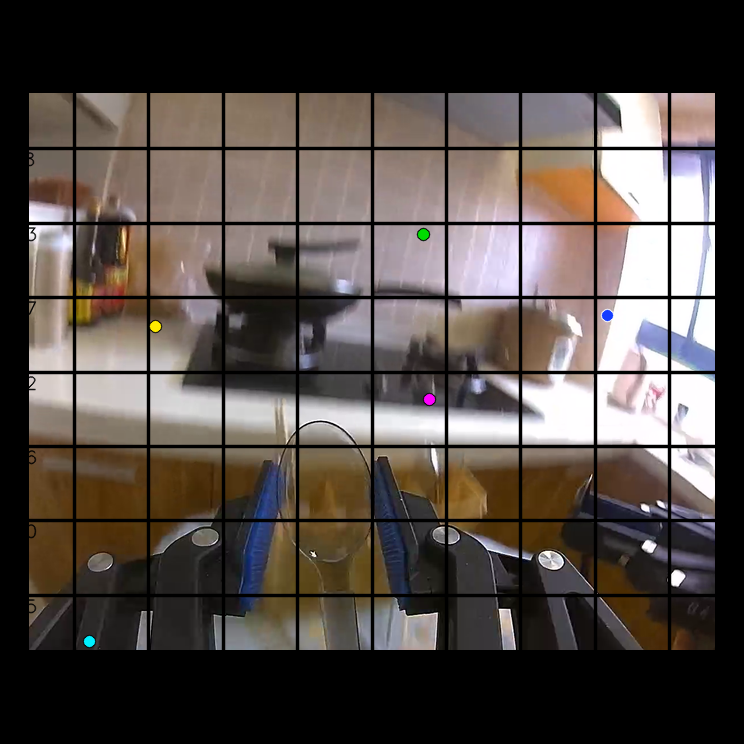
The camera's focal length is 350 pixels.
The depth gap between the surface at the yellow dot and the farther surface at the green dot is 35.5 centimeters.
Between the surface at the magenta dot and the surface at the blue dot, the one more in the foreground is the surface at the magenta dot.
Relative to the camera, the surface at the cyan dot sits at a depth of 3.4 centimeters.
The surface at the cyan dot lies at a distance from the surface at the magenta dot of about 62.6 centimeters.
